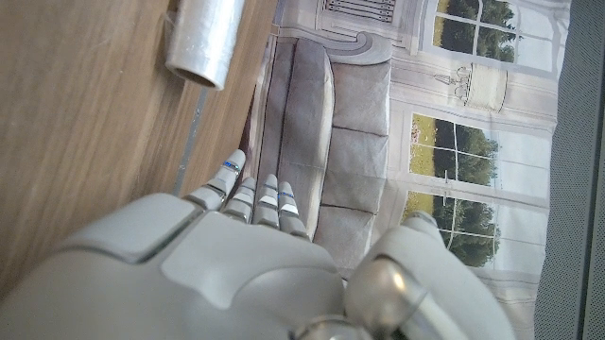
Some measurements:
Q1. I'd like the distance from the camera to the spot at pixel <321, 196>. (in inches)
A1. 21 in

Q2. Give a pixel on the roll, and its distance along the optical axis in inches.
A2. <204, 40>, 6 in

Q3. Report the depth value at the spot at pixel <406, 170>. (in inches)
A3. 21 in

